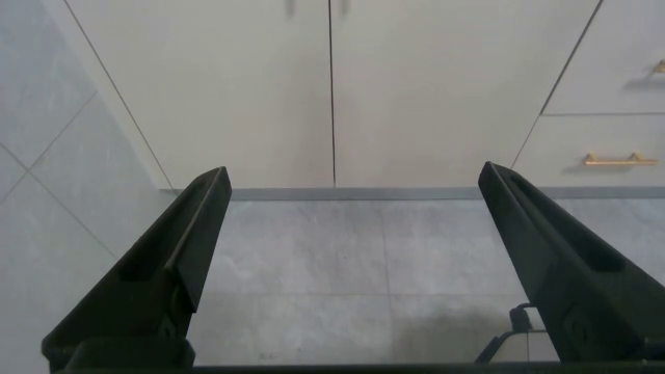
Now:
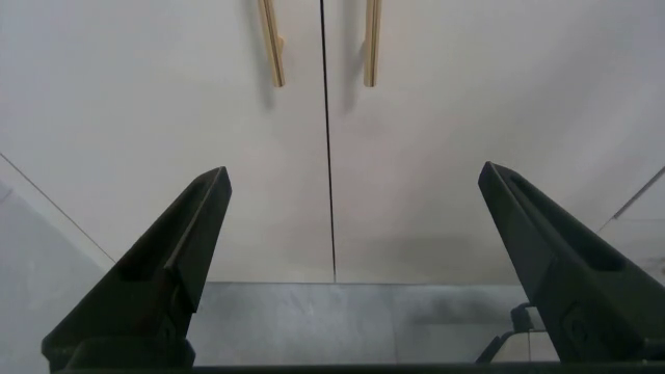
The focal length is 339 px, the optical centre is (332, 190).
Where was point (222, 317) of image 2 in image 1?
[244, 223]
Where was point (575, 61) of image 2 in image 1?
out of view
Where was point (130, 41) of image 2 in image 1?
out of view
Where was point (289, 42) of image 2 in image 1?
out of view
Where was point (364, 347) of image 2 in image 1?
[358, 243]
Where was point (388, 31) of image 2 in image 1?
out of view
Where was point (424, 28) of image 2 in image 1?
out of view
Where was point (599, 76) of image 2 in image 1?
out of view
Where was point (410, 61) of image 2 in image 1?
out of view
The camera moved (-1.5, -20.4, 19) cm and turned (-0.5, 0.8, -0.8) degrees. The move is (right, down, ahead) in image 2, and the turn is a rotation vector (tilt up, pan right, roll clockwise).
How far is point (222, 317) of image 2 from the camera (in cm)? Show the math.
Match in image 1: (244, 223)
Lens distortion: small
With the camera's turn undone = (244, 223) rotated by (0.5, -0.8, 0.8) degrees = (239, 219)
Parallax in y = 219 - 317 = -98 px
Pixels from centre = 219 - 190 = 29 px
Depth = (focal length * move down - pixels from centre * move ahead) / parallax = (339 * (-20.4) - 29 * 19) / (-98) = (-6915.6 - 551) / (-98) = -7466.6 / (-98) = 76.2 cm
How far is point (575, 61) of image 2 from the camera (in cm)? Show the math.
Match in image 1: out of view, so can't triangulate
Depth by eye ~ 31.3 cm
